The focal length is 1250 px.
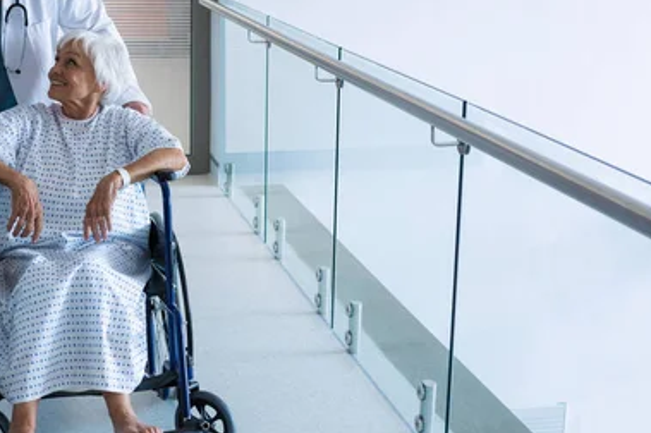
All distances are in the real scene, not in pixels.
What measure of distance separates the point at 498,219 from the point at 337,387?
951 mm

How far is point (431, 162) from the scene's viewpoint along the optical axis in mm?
3301

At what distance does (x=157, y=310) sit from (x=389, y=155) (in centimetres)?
87

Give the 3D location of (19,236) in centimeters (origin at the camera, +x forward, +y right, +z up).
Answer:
(305, -75, -5)

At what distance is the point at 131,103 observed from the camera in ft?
10.8

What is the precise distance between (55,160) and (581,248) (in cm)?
134

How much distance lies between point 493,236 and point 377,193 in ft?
2.80

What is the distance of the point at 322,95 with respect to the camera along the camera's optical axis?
4.31 m

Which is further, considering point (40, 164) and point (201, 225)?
point (201, 225)

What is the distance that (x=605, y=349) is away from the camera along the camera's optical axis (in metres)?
2.77

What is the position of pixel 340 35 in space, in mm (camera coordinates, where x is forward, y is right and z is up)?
(6294, 77, 912)

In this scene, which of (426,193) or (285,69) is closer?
(426,193)

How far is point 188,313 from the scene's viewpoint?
3139 mm

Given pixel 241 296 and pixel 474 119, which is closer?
pixel 474 119

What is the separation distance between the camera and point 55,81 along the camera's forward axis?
3144 mm

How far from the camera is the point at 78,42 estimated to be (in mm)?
3103

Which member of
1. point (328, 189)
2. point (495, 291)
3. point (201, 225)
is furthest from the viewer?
point (201, 225)

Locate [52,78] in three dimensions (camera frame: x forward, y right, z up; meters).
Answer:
(3.14, -0.69, 0.35)

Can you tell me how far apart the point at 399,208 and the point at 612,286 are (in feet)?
3.35

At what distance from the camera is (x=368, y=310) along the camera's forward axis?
3.87 meters

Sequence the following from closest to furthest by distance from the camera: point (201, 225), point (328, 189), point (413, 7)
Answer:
point (328, 189), point (201, 225), point (413, 7)

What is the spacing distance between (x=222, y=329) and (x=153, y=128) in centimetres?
114

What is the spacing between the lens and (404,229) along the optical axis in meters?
3.57
